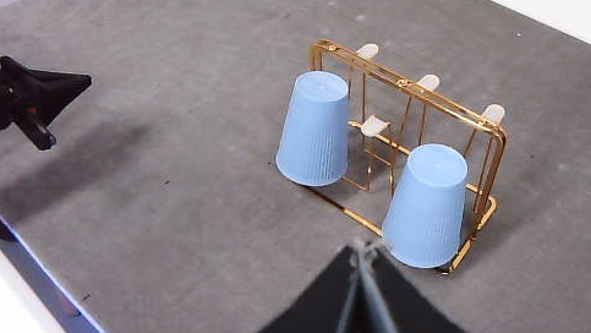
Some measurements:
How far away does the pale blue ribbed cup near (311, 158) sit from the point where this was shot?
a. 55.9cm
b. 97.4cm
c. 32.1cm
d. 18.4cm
a.
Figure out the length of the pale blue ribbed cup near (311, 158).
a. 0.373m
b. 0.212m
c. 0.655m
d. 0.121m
d.
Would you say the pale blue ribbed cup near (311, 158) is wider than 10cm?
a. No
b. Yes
a.
